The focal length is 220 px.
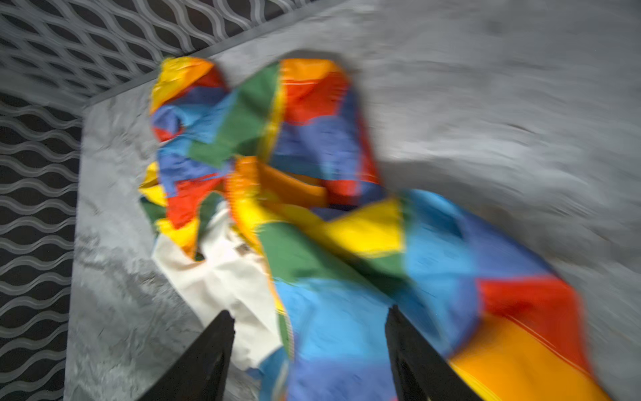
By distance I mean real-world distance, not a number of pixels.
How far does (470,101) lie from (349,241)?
0.19 metres

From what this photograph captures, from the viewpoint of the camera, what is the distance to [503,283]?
177 mm

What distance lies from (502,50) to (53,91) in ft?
2.91

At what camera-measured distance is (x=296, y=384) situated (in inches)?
7.56

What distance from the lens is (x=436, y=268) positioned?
0.19 meters

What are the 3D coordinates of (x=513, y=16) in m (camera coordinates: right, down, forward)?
(0.209, -0.171, 0.229)

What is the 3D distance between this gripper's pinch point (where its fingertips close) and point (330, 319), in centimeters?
10.0

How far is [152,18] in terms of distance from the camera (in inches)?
14.95

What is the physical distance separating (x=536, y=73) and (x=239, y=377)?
49.1 centimetres

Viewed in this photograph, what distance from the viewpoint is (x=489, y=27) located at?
0.776 feet

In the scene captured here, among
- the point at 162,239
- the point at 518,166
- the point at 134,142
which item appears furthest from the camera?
the point at 134,142

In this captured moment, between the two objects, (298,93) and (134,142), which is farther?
(134,142)

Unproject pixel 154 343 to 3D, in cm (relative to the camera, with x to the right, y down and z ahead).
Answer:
(-27.6, 24.7, 39.9)

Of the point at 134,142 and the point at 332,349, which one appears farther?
the point at 134,142

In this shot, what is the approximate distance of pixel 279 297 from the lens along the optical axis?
21.1cm

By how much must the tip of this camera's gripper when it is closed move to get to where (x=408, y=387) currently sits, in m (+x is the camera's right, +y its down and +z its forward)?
(0.037, 0.014, -0.014)

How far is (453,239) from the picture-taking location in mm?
180

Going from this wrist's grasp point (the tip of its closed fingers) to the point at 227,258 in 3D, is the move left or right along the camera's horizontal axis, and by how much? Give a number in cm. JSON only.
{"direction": "left", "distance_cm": 11.0}

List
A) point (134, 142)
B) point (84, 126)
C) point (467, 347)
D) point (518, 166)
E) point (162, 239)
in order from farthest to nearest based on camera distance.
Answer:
point (84, 126) → point (134, 142) → point (162, 239) → point (518, 166) → point (467, 347)

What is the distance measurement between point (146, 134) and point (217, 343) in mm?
511

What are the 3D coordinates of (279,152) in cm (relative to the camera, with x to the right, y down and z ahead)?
(-3.9, -5.2, 29.5)

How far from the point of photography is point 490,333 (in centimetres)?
19.0

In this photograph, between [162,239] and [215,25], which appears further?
[215,25]

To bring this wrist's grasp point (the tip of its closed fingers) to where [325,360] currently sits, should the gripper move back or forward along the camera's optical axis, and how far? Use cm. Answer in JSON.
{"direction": "forward", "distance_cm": 8.9}

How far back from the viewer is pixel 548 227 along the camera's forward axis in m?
0.21

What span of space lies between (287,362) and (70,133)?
76.2 centimetres

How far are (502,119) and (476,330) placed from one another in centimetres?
19.2
